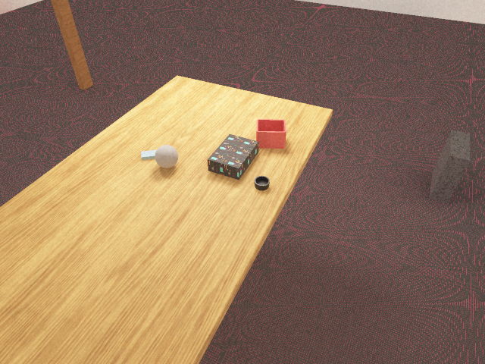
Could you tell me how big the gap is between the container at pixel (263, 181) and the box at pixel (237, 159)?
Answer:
1.8 inches
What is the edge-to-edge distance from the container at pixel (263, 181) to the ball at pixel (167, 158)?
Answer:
9.1 inches
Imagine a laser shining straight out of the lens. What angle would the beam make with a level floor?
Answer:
42 deg
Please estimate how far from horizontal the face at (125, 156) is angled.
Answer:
0 deg
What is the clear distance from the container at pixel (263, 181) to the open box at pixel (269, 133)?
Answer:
6.0 inches
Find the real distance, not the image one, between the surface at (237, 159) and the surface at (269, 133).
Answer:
5.8 inches
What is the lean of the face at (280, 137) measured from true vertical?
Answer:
0 deg
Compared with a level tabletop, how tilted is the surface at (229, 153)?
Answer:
0 deg
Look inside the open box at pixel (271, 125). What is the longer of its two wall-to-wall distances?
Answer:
3.2 inches
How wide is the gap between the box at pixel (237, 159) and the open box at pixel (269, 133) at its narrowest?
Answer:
0.8 inches
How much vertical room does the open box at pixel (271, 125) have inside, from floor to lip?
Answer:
2.2 inches
